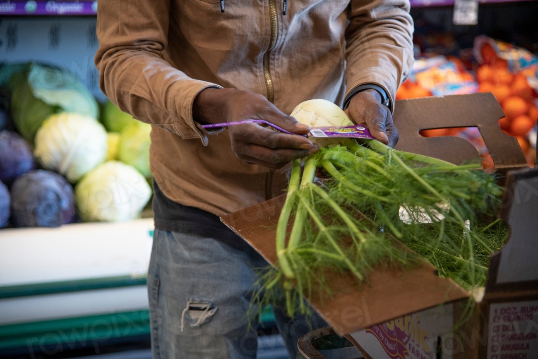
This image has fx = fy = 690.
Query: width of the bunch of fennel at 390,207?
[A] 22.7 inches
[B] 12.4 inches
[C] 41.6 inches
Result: B
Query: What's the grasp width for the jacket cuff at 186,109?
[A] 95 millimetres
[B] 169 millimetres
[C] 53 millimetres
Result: A
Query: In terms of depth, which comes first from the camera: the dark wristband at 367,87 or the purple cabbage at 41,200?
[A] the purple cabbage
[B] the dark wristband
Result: B
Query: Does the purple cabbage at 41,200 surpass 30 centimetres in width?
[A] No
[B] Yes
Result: A
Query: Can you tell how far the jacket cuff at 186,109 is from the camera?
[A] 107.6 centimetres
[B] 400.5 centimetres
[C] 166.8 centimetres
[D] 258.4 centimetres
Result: A
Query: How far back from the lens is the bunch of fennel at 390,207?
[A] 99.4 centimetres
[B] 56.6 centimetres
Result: A
